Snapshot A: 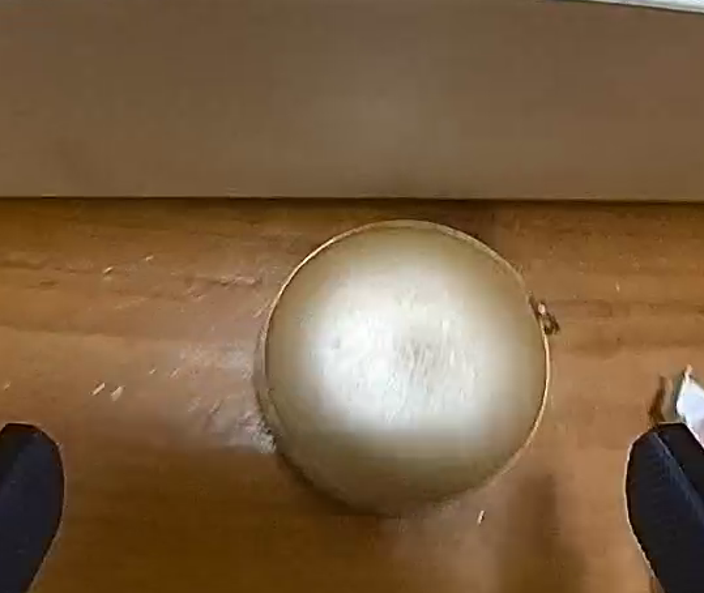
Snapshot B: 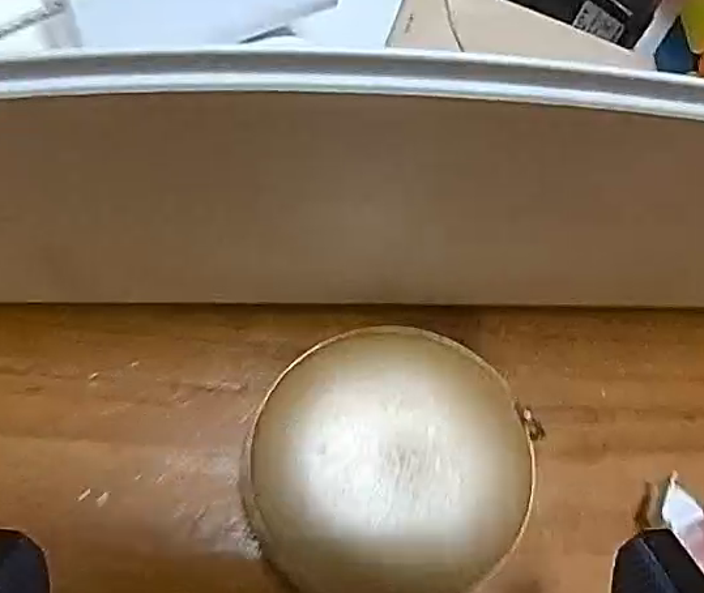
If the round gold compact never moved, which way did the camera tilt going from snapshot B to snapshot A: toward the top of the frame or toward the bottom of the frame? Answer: toward the bottom of the frame
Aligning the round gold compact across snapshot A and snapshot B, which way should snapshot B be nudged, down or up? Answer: up
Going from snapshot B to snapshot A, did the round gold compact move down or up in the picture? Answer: up
